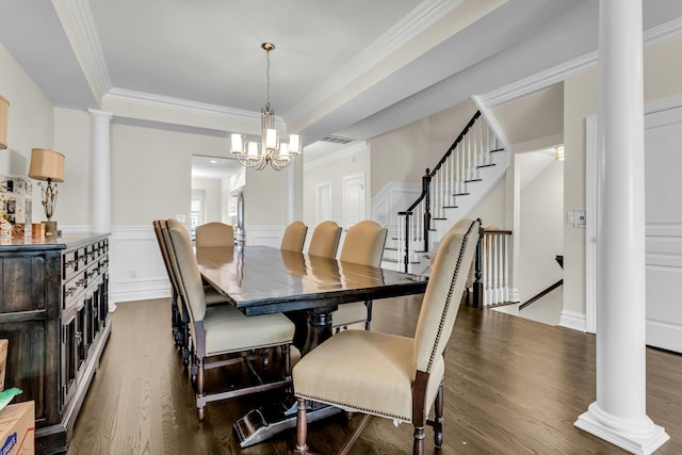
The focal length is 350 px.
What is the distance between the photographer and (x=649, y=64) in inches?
113

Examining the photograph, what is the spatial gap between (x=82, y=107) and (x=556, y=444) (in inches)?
203

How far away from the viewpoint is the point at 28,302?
1.49 meters

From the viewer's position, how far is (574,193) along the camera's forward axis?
3.37 meters

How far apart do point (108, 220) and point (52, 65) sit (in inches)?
73.1

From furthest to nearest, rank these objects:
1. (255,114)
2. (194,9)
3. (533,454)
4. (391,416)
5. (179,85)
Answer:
1. (255,114)
2. (179,85)
3. (194,9)
4. (533,454)
5. (391,416)

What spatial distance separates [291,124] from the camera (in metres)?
5.19

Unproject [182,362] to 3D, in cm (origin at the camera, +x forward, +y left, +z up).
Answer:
(248, 113, -97)

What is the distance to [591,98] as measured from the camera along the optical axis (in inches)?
127

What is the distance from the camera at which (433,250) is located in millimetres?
5332

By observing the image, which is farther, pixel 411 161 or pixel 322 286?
pixel 411 161

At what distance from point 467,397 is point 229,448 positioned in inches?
51.2

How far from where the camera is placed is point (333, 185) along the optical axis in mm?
8453

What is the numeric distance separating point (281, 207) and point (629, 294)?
469 centimetres

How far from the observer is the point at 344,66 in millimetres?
3676

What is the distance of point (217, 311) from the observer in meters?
2.04

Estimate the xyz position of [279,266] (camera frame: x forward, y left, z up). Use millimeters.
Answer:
(2346, 413, -265)

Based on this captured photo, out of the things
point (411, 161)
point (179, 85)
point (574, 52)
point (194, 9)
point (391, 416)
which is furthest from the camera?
point (411, 161)

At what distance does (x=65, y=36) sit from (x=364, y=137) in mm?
4758

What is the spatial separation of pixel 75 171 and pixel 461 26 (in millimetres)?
4375

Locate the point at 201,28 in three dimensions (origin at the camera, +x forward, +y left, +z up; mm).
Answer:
(2928, 1169, 1675)

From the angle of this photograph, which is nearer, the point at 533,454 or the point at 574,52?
the point at 533,454

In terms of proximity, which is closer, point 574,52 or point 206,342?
point 206,342
